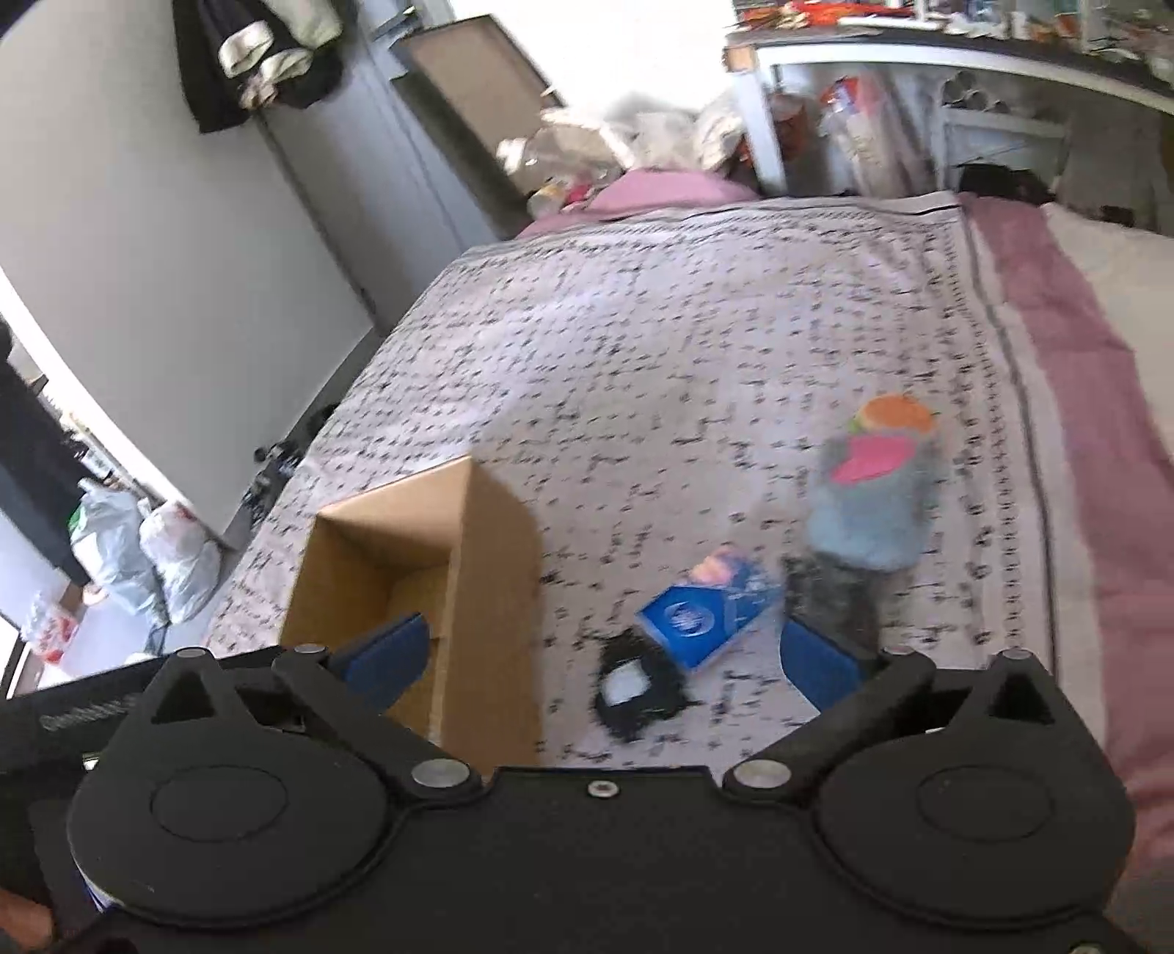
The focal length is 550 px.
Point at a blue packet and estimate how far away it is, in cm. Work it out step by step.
Location: (723, 594)
Edge pixels: (661, 644), (758, 564)
Apparent size = sqrt((758 - 661)**2 + (644 - 564)**2) = 126 px
Physical size ~ 7.2 cm
Distance = focal length * physical size / apparent size = 550 * 7.2 / 126 = 31.4 cm
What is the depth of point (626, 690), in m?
0.281
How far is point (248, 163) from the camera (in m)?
1.173
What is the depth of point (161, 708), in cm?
5.9
